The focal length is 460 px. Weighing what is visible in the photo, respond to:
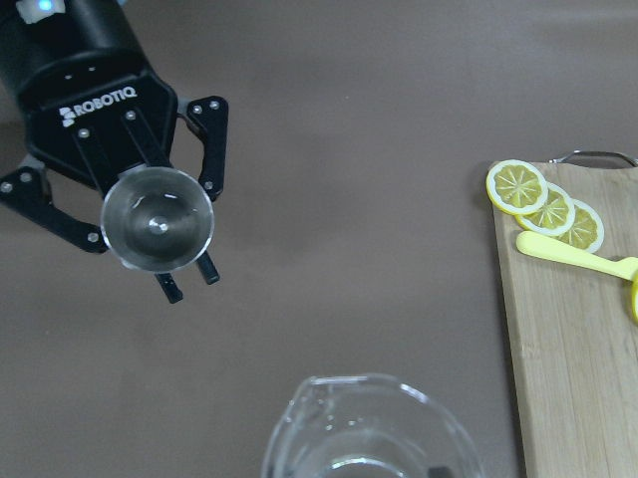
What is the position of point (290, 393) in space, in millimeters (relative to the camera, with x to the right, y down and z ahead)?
(-25, 132, 387)

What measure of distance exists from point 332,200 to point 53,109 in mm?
261

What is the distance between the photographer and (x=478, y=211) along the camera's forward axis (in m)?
0.455

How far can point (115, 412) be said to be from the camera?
1.215 feet

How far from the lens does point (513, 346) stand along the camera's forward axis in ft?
1.331

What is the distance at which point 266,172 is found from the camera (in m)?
0.448

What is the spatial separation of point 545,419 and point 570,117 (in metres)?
0.317

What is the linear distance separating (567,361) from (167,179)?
36.8 centimetres

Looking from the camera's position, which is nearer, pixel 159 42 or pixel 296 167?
pixel 296 167

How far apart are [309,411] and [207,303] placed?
127mm

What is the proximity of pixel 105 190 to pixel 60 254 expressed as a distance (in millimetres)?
217

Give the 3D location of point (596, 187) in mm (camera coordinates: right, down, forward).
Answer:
(273, -49, 455)

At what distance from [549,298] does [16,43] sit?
42.9 centimetres

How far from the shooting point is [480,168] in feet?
1.543

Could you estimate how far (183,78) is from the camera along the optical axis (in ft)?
1.547

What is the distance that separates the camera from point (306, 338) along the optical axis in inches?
15.85

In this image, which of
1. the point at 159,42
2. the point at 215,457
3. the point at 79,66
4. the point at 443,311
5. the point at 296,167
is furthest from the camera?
the point at 159,42

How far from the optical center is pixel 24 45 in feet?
0.716

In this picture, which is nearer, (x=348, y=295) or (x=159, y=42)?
(x=348, y=295)

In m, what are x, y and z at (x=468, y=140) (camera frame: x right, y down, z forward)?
(0.154, -0.101, 0.479)

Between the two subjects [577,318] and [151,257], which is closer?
[151,257]

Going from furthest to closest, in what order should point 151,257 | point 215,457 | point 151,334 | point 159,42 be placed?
point 159,42 → point 151,334 → point 215,457 → point 151,257

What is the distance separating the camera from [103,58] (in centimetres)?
22.8
